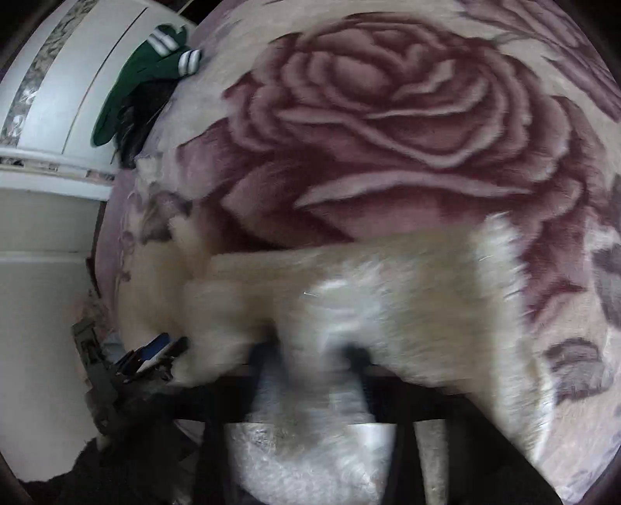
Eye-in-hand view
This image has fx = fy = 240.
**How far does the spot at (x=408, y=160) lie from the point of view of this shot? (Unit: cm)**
~15.0 centimetres

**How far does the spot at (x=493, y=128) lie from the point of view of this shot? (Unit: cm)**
~11.7 centimetres

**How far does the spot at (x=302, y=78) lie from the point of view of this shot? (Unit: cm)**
~18.0 centimetres

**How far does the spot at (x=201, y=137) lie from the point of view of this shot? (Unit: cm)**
~23.5 centimetres

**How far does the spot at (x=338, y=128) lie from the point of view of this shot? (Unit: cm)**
~16.5 centimetres

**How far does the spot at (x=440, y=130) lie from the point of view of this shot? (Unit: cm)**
~13.8 centimetres

